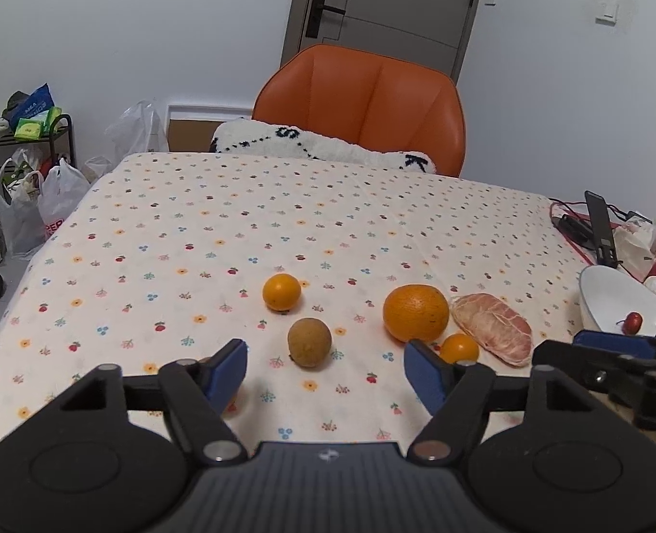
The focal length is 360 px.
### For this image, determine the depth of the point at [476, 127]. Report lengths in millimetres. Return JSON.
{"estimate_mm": 1485}

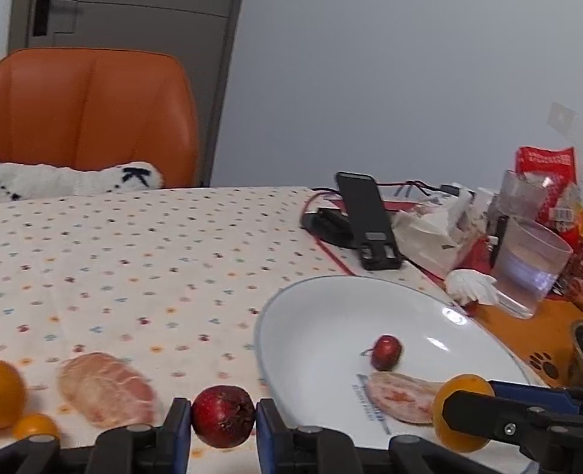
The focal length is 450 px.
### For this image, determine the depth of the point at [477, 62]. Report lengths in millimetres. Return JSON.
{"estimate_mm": 916}

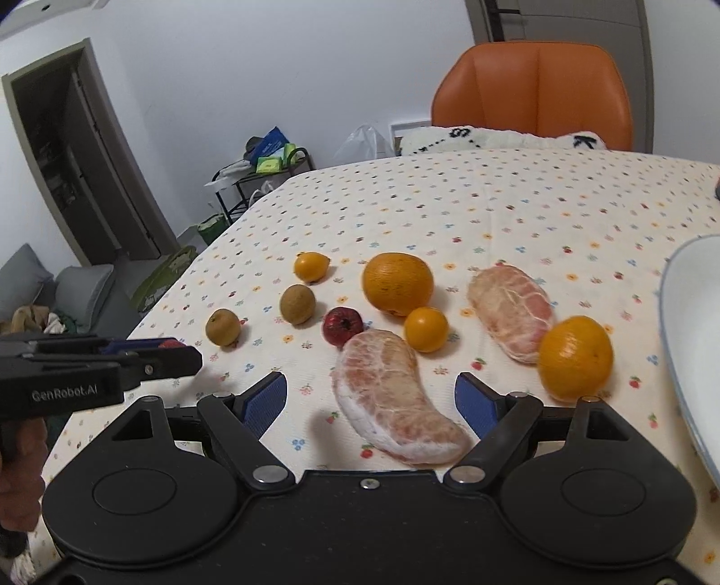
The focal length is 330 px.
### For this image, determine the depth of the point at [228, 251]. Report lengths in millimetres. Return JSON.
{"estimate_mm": 364}

